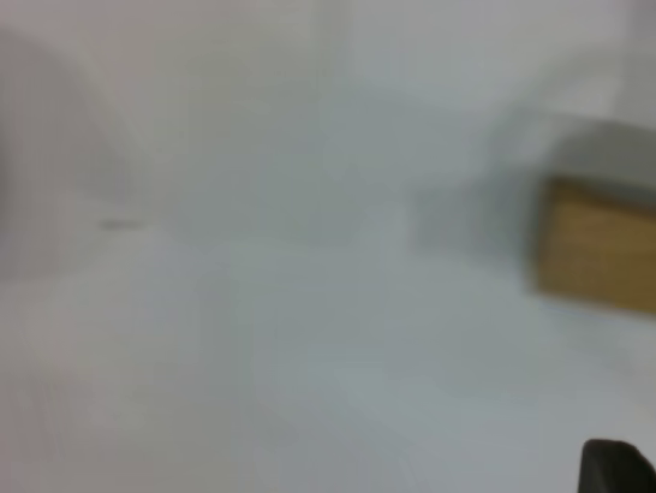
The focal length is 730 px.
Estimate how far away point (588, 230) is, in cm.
20.4
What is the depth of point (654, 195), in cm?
22.2
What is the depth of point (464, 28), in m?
0.210
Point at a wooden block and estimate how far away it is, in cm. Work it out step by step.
Pixel: (609, 251)
Edges: (619, 307), (640, 207)
Size in the image = √((640 - 619)² + (307 - 207)²) = 102 px
Physical size ≈ 2.9 cm
Distance = focal length · physical size / size in the image = 730 · 2.9 / 102 = 20.8 cm
